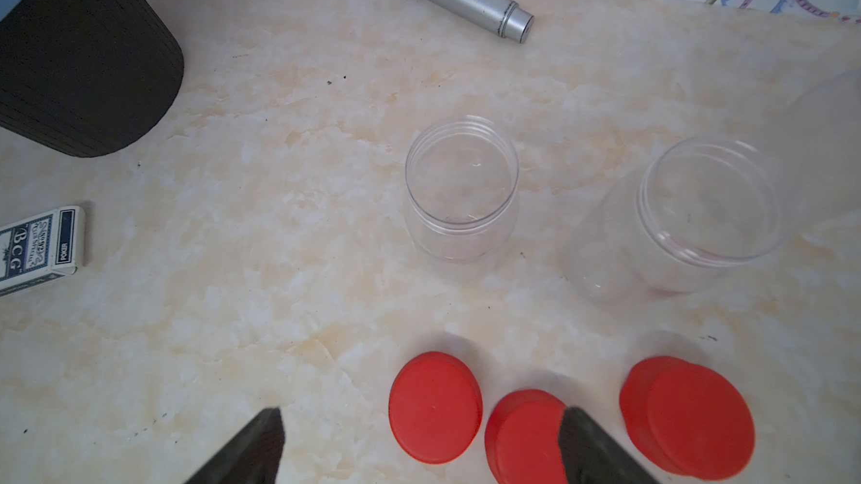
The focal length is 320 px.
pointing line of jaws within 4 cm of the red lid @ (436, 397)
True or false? False
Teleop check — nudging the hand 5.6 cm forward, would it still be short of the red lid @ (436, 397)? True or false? True
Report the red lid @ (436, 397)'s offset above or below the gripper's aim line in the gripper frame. 10.4 cm down
